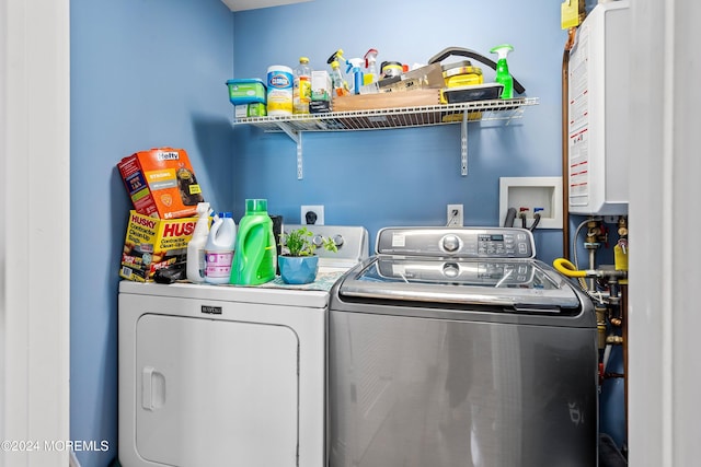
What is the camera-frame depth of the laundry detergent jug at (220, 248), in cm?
134.5
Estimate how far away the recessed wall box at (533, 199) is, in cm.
186.3
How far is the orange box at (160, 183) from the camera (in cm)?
142.8
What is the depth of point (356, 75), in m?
1.859
